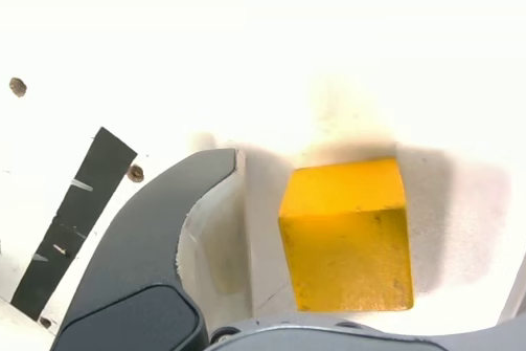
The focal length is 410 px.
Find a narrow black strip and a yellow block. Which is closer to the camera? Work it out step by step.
Narrow black strip: pixel (108, 160), depth ≈ 18.8 cm
Yellow block: pixel (342, 215), depth ≈ 12.9 cm
Comparison: 12.9 < 18.8
Closer to the camera: yellow block
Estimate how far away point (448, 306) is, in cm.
18.1
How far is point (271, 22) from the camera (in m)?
0.145
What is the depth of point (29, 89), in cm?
18.1
